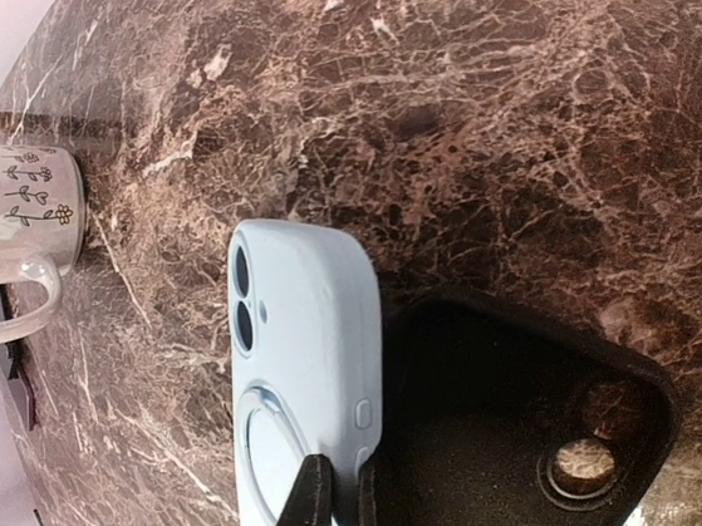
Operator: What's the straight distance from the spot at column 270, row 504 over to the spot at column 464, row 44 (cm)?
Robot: 15.5 cm
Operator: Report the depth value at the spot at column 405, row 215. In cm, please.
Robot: 11.6 cm
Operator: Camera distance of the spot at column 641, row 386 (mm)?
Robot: 84 mm
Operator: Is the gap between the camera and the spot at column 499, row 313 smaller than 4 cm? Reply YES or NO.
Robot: NO
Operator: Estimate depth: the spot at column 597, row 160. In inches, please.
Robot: 3.4 in
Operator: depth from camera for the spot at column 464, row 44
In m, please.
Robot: 0.101 m
